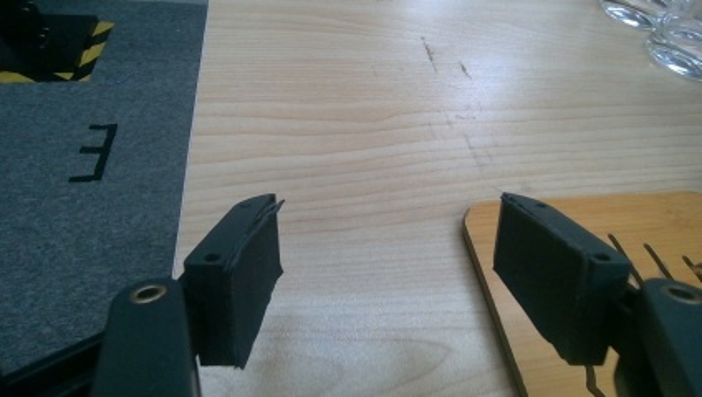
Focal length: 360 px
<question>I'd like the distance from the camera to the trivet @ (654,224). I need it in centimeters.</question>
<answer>16.9</answer>
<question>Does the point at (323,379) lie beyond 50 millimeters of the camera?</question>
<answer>Yes</answer>
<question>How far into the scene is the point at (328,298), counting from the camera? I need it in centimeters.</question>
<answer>13.9</answer>
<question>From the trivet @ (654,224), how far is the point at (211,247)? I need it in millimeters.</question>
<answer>198</answer>
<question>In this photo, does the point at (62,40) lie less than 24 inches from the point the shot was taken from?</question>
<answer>No</answer>
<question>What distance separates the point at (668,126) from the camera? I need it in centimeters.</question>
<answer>23.2</answer>
